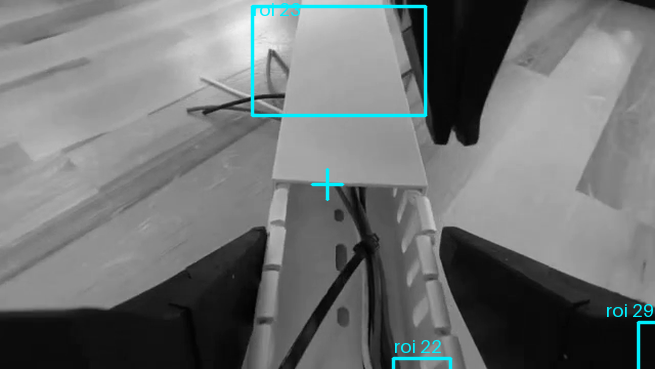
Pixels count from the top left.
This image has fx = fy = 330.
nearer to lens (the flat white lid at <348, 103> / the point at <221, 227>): The flat white lid at <348, 103>
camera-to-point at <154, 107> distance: 0.210 m
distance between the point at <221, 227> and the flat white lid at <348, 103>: 0.084 m
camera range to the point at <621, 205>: 0.188 m
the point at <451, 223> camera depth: 0.170 m
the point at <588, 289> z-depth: 0.065 m
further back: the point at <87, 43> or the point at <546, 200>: The point at <87, 43>
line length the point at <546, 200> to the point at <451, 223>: 0.063 m
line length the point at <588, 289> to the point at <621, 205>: 0.170 m
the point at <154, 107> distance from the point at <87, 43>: 0.103 m
